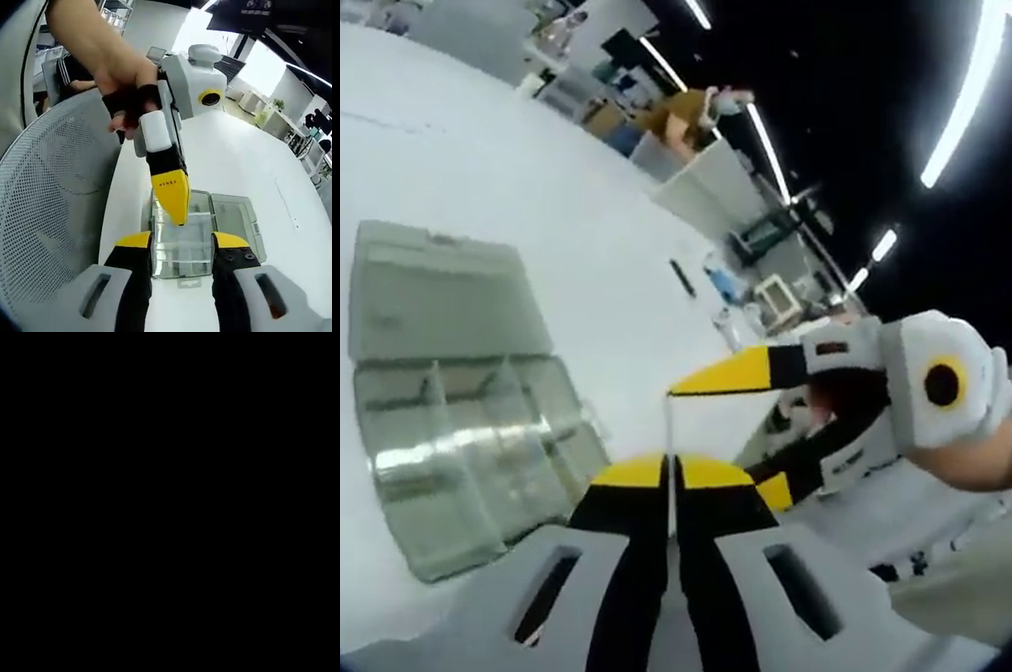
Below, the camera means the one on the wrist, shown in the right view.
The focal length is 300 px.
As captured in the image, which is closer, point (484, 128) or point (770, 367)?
point (770, 367)

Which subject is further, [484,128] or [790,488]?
[484,128]

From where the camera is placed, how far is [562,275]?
37.2cm

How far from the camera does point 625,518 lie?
0.224 feet

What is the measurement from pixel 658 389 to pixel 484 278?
0.260 meters

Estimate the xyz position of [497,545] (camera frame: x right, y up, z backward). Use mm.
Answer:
(-88, -107, -107)

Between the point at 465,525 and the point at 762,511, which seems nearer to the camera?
the point at 762,511

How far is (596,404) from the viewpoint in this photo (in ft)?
0.987

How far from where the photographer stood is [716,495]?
0.078 m

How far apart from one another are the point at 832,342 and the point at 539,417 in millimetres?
224

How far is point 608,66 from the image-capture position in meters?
2.435

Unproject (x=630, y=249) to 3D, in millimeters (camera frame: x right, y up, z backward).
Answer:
(-95, 178, -610)

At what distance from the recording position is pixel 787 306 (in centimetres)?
129.1

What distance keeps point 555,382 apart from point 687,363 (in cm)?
31.8

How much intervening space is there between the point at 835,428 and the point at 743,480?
107 mm

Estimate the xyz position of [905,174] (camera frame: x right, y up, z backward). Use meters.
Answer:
(2.859, 1.943, -2.544)

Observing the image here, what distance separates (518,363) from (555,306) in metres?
0.141

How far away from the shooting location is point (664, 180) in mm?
1476

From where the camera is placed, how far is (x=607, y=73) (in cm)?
249.7

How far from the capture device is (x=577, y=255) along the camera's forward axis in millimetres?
428

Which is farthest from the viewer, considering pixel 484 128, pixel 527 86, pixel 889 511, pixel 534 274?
pixel 889 511

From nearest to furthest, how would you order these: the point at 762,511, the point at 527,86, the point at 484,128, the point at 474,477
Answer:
the point at 762,511, the point at 474,477, the point at 484,128, the point at 527,86

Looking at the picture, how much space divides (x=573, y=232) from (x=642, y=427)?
32.8cm
